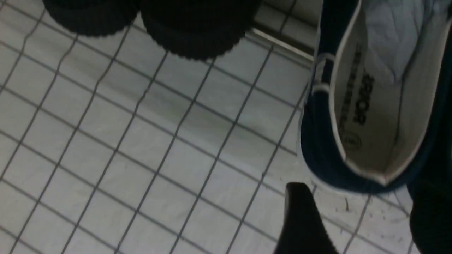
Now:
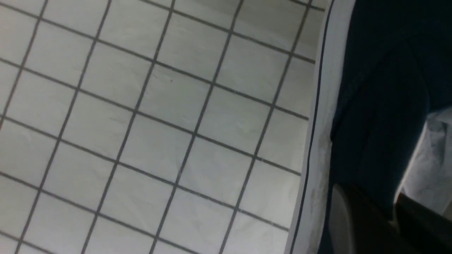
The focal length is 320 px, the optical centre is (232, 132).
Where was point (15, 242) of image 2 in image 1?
out of view
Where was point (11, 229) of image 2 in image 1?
out of view
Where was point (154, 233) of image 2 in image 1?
out of view
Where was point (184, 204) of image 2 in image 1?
out of view
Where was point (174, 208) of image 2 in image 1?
out of view
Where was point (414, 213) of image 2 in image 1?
on the gripper
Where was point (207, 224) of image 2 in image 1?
out of view
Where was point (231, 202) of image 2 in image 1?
out of view
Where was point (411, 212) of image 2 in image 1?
on the gripper
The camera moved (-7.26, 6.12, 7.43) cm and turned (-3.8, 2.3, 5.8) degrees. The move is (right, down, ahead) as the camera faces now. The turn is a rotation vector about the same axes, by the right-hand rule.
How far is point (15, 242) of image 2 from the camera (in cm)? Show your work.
Same point in image 1: out of view, so can't triangulate
Depth by eye ≈ 25.1 cm
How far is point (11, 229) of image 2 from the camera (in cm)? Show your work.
Same point in image 1: out of view, so can't triangulate
Depth by eye ≈ 25.2 cm
